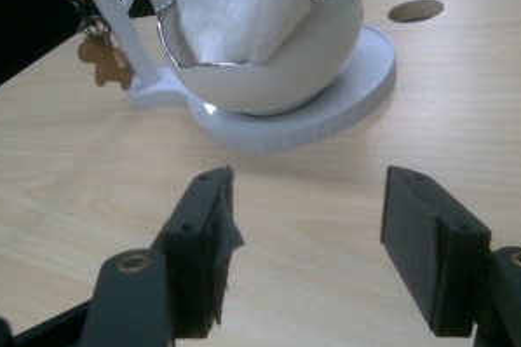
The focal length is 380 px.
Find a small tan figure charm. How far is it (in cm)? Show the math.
Position in the image: (96, 51)
Edges: (87, 36), (125, 90)
Span in pixels = sqrt((125 - 87)^2 + (90 - 36)^2) = 66 px
Real span ≈ 5.8 cm
Distance = focal length * real span / span in pixels = 380 * 5.8 / 66 = 33.4 cm
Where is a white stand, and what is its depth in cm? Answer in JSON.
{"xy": [253, 133], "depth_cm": 25.9}
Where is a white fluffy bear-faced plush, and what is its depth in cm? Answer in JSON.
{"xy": [243, 0], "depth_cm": 19.1}
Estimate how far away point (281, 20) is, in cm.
18.1
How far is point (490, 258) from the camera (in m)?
0.071
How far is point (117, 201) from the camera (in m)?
0.268
